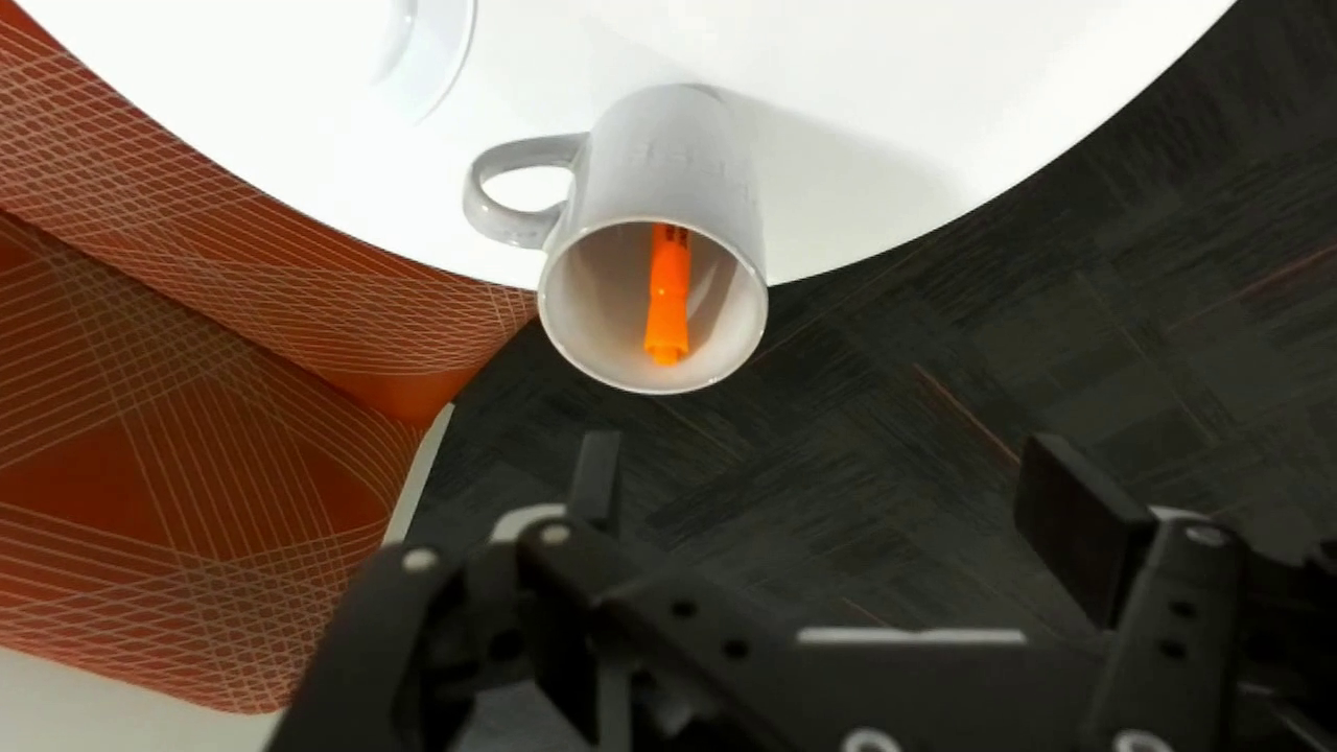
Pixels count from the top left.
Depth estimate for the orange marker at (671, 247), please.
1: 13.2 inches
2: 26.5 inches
1

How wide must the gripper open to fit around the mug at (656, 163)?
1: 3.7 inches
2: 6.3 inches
1

